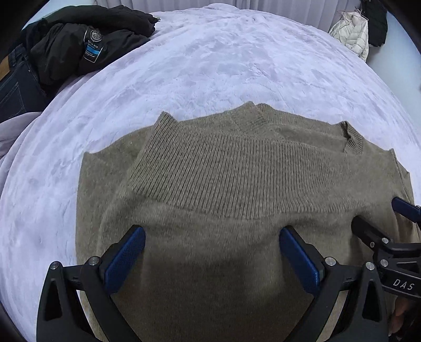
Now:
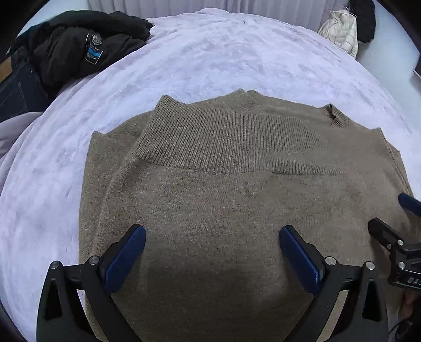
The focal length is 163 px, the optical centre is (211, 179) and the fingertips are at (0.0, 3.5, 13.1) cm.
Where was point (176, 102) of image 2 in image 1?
[177, 124]
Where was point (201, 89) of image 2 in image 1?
[206, 98]
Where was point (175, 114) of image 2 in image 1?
[175, 139]
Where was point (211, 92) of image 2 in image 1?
[217, 104]
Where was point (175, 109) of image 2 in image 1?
[175, 133]
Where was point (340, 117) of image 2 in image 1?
[354, 137]
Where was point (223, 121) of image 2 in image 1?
[230, 150]
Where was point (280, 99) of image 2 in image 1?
[293, 114]
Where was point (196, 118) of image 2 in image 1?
[199, 145]
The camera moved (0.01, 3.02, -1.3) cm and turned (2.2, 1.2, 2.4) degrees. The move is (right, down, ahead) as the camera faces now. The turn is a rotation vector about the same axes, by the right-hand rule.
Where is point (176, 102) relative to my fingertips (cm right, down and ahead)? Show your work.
In image 1: (177, 124)
Lens distortion: too large to triangulate
Depth by eye ≈ 14.8 cm
Right of the camera ≈ -3.6 cm
Down from the camera ≈ -7.8 cm
Offset = (right, down, depth) − fingertips = (-3.6, -7.8, 14.8) − (0.0, 3.5, 13.1) = (-3.6, -11.3, 1.7) cm
Between the fingers? no
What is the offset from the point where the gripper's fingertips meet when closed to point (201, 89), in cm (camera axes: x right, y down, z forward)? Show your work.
In image 1: (206, 98)
Lens distortion: too large to triangulate
Depth by eye ≈ 18.1 cm
Right of the camera ≈ -1.3 cm
Down from the camera ≈ -11.4 cm
Offset = (right, down, depth) − fingertips = (-1.3, -11.4, 18.1) − (0.0, 3.5, 13.1) = (-1.3, -14.9, 5.0) cm
Between the fingers? no
